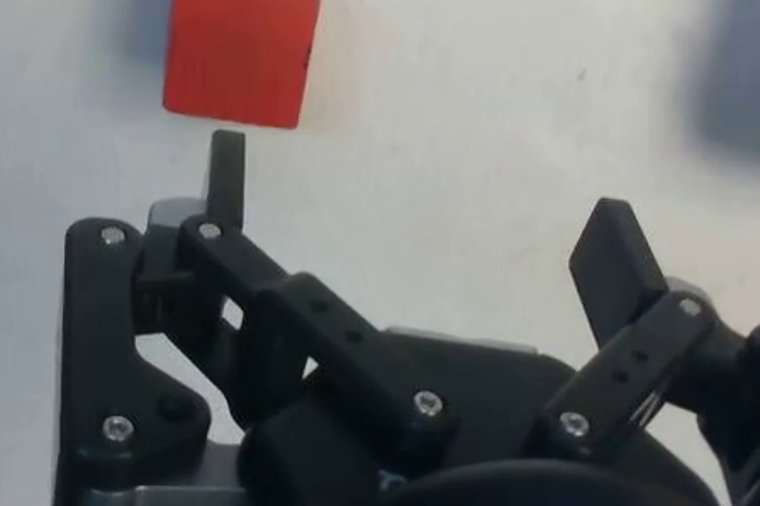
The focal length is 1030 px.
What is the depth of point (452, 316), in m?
0.489
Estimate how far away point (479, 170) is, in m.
0.447
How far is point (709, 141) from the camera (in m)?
0.448
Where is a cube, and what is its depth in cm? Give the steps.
Pixel: (245, 2)
Opposite edges: (169, 22), (310, 44)
Apparent size = √((310 − 169)² + (44 − 22)²) = 143 px
True size ≈ 4.9 cm
Distance = focal length × true size / apparent size = 1030 × 4.9 / 143 = 35.3 cm
